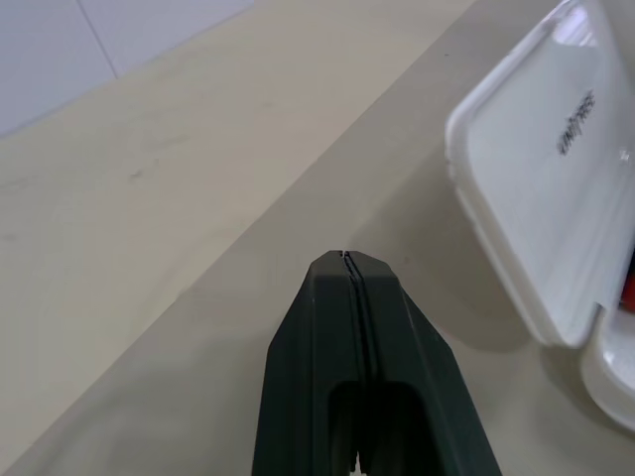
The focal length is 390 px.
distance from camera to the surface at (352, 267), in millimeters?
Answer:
81
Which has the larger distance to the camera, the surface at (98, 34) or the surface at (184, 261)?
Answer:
surface at (98, 34)
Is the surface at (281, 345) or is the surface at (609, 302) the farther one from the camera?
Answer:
surface at (609, 302)
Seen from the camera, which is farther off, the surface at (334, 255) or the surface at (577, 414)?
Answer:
surface at (577, 414)
